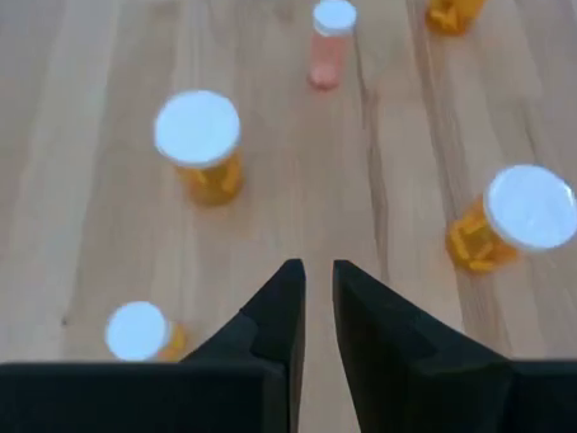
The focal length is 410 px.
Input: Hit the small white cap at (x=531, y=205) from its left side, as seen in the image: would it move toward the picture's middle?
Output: no
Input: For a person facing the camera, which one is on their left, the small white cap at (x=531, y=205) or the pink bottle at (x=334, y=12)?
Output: the small white cap
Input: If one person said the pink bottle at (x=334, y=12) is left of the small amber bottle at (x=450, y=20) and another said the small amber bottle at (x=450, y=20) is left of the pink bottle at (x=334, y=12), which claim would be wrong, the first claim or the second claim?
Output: the second claim
